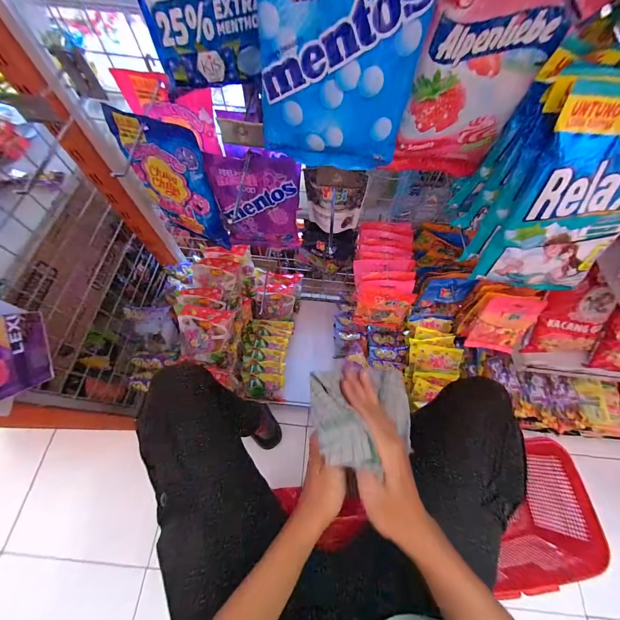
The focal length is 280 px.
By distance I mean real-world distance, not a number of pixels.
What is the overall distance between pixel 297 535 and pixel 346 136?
421mm

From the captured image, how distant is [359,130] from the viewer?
26.6cm

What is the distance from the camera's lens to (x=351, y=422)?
0.288m

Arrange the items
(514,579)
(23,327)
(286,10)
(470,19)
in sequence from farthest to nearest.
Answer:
(514,579), (23,327), (470,19), (286,10)

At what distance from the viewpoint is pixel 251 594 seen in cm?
29.8

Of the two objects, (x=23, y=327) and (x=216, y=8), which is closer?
(x=216, y=8)

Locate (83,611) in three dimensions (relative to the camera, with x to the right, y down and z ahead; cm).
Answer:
(-70.9, 94.5, 88.4)

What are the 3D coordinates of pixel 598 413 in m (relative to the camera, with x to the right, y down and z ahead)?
(0.811, 0.290, 0.793)

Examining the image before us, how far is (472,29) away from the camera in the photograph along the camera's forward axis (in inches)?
9.47

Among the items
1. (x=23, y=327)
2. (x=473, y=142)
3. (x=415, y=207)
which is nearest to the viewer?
(x=473, y=142)

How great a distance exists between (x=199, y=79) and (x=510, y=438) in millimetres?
679

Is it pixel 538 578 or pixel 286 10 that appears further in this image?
pixel 538 578

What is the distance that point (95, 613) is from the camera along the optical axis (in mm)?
901

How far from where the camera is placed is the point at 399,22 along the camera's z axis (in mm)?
209

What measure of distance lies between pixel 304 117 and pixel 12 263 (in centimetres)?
55.9

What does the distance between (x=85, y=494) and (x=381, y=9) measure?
137.4 cm

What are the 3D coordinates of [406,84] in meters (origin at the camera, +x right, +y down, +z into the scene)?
(0.083, -0.194, 0.243)

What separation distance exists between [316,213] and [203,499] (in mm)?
516

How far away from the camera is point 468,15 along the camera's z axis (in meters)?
0.232

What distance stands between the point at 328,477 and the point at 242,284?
1.901 feet

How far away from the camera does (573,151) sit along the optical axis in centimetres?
24.2

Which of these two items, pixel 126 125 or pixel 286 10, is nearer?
pixel 286 10

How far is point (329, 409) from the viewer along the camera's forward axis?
0.947ft
